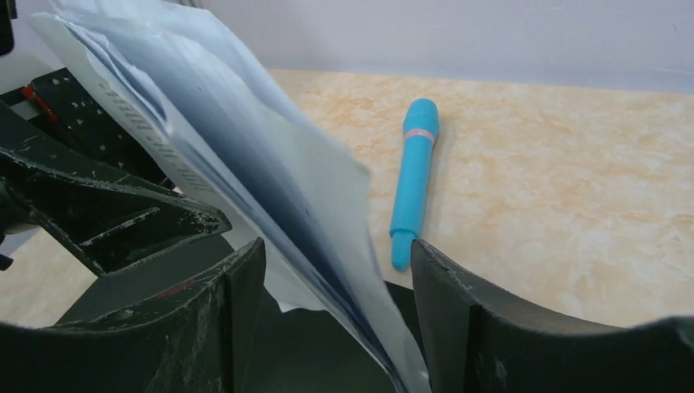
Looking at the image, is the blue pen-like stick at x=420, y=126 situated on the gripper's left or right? With respect to the fingers, the blue pen-like stick at x=420, y=126 is located on the right.
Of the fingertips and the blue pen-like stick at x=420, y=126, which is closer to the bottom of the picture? The fingertips are nearer the bottom of the picture than the blue pen-like stick at x=420, y=126.
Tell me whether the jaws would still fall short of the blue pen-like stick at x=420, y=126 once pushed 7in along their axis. Yep
